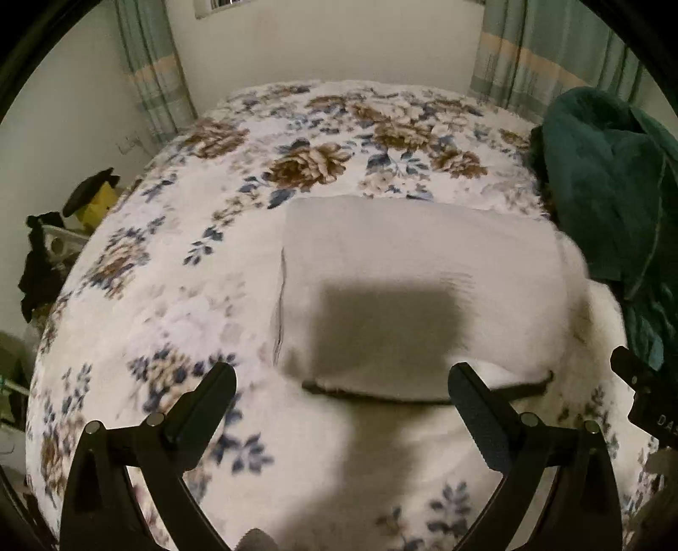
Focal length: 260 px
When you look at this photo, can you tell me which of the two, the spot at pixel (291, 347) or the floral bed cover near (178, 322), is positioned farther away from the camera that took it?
the floral bed cover near (178, 322)
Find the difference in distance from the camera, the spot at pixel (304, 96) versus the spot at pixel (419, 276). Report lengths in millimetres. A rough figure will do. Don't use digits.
four hundred forty-nine millimetres
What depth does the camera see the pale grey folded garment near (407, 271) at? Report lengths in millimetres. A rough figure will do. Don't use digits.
two hundred eleven millimetres
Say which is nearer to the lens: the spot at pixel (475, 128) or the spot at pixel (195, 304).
the spot at pixel (195, 304)
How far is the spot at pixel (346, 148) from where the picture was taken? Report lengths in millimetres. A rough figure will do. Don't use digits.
four hundred eighty-three millimetres
